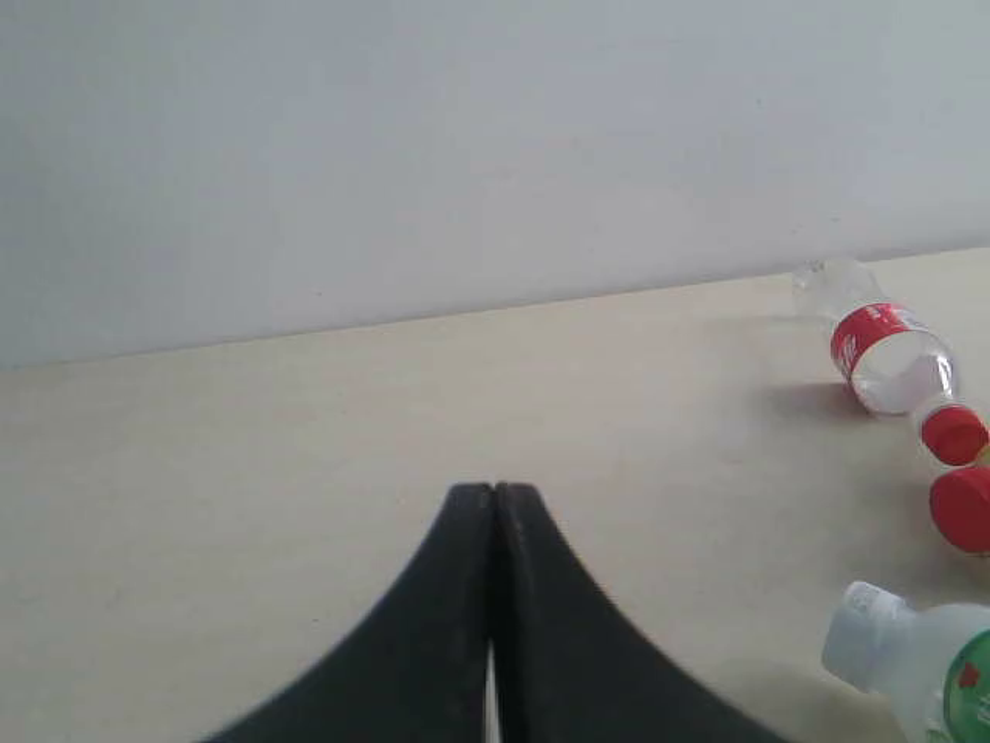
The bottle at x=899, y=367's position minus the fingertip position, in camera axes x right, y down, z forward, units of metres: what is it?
(0.251, -0.013, 0.357)
